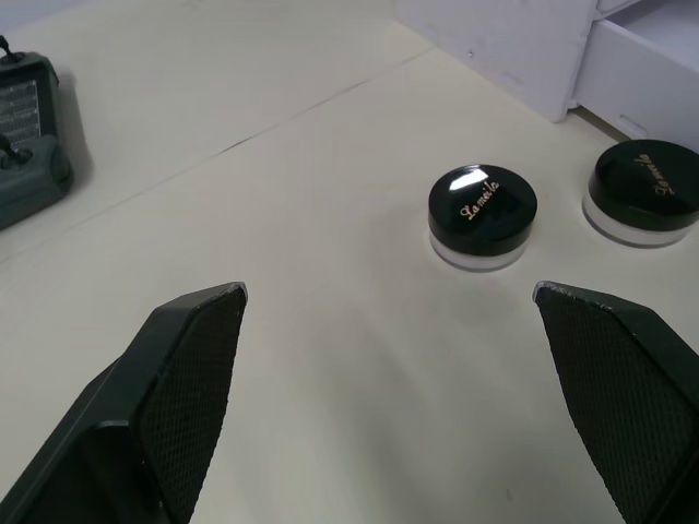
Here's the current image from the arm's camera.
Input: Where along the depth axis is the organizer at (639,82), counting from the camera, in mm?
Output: 224 mm
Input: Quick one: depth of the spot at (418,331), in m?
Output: 0.205 m
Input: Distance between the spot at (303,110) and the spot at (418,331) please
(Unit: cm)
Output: 20.7 cm
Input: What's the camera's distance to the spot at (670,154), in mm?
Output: 211 mm
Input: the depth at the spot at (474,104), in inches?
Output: 11.8 in
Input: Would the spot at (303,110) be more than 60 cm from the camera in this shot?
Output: no
